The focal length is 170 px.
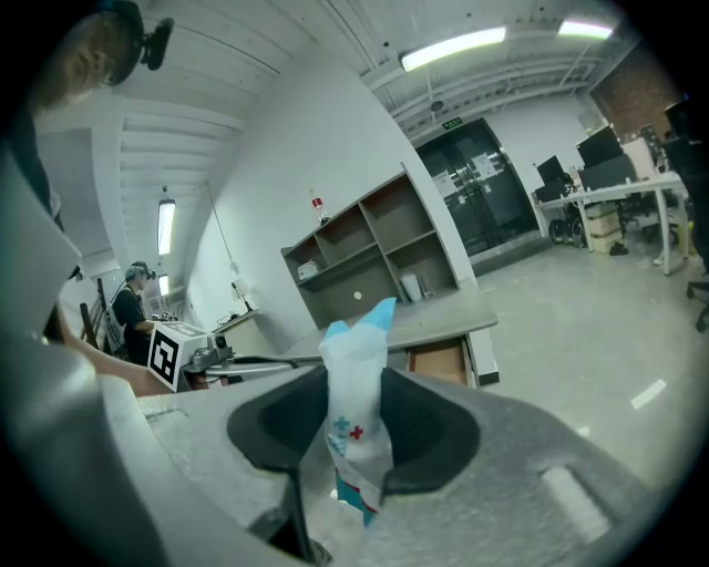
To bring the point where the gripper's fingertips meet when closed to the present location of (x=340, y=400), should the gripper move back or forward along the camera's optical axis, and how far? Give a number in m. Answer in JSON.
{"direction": "back", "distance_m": 0.021}

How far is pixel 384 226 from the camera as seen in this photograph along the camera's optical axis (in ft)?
2.756

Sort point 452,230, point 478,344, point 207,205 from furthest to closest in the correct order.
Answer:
1. point 207,205
2. point 478,344
3. point 452,230

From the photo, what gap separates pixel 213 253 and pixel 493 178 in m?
4.758

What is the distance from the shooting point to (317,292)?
3.822 ft

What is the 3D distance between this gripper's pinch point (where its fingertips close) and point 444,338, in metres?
0.412

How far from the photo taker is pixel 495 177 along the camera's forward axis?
2.237m

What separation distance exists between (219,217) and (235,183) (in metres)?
0.527

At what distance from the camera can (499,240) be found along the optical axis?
2523 millimetres

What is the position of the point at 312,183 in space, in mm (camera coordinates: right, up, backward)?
(-272, 636, -937)

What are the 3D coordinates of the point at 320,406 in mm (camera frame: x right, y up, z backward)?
(-21, -72, -83)

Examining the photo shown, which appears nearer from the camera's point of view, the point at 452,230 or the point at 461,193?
the point at 452,230

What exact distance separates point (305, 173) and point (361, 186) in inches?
16.69

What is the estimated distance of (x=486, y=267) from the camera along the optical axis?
260.3cm

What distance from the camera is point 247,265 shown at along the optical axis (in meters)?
1.496

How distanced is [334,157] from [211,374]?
1093mm

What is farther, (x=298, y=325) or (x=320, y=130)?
(x=298, y=325)

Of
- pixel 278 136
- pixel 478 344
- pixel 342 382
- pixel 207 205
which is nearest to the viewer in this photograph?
pixel 342 382

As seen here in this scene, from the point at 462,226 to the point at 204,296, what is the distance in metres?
5.033

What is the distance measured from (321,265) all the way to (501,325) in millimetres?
1633

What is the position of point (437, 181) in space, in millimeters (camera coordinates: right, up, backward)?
(1598, 2042, -2798)

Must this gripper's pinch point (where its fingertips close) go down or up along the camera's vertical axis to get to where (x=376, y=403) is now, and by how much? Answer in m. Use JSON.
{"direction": "down", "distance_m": 0.020}

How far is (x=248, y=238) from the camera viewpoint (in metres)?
1.377

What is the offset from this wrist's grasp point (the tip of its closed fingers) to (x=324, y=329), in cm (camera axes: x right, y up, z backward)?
(-20.6, -24.8, -96.5)

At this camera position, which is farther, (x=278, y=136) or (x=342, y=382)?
(x=278, y=136)

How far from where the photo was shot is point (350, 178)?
83.4 centimetres

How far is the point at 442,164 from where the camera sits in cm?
263.1
